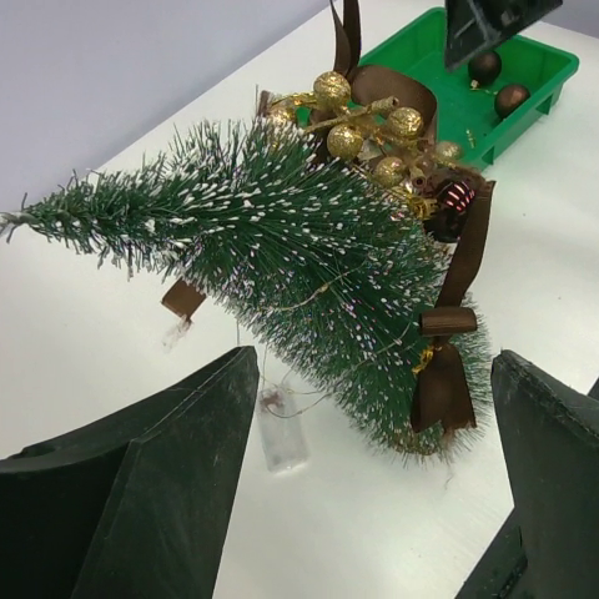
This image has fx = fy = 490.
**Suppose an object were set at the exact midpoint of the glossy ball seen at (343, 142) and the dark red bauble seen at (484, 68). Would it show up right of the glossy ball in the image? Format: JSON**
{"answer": "yes"}

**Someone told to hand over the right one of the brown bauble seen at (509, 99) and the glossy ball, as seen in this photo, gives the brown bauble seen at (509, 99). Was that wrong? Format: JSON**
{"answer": "no"}

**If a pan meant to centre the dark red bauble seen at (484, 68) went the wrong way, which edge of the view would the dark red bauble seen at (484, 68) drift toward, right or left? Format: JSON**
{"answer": "right"}

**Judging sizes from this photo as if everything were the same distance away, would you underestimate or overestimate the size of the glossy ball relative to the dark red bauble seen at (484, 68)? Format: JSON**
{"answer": "overestimate"}

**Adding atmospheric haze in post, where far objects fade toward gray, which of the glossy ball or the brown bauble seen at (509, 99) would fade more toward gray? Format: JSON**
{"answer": "the brown bauble"}

